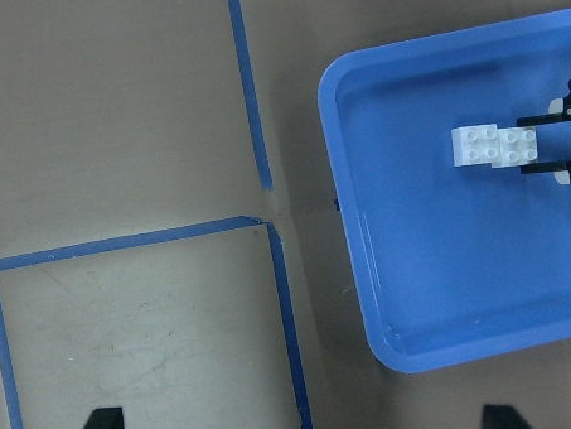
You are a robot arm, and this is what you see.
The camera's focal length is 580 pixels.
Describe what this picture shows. A blue tray holding pale studded blocks, with black prongs reaching in beside them, sits on a grey-brown surface marked with blue lines.
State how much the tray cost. Can't tell from the photo.
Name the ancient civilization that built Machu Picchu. Machu Picchu was built by the Inca.
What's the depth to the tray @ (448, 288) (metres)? 0.515m
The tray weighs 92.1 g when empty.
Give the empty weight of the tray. 92.1 g
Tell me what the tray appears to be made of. The tray appears to be made of plastic.
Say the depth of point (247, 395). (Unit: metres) 0.503m
